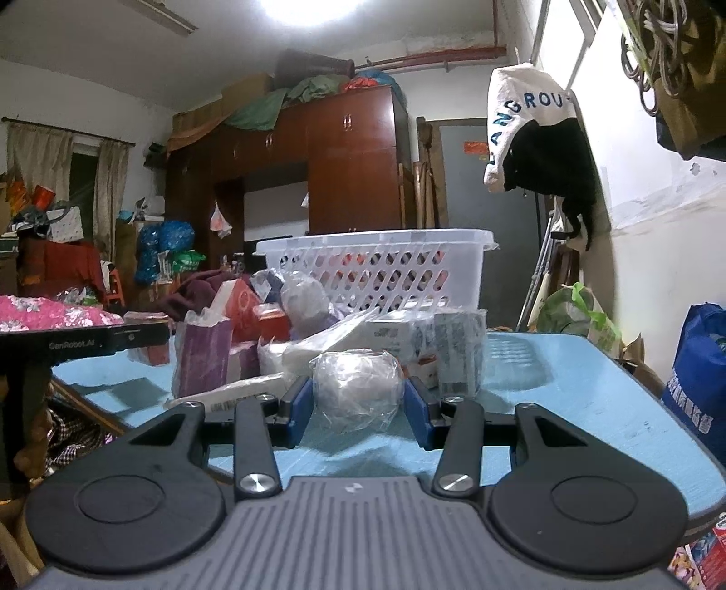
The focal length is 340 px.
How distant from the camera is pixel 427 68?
2.77m

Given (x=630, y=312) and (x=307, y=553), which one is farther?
(x=630, y=312)

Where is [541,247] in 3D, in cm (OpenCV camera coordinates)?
(150.7, -46.0, 249.6)

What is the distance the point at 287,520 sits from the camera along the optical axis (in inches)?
1.88

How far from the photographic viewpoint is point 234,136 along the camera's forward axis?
9.705 ft

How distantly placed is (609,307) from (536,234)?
5.443ft

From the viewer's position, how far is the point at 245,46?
101.54 inches

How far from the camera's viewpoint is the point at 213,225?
3.19 metres

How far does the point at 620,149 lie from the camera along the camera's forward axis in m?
0.78

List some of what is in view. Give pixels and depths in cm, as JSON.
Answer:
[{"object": "white lattice basket", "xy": [377, 268], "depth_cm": 35.1}]

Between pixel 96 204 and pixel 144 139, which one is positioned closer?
pixel 96 204

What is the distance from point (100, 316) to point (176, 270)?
1725 millimetres

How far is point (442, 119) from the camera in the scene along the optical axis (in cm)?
279.6

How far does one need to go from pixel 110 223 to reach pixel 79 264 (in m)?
0.86

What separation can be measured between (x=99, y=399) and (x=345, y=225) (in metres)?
2.56

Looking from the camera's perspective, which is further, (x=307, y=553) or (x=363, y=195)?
(x=363, y=195)

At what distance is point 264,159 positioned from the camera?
9.405ft

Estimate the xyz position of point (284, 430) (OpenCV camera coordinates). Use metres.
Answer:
(-0.023, 0.039, 0.095)
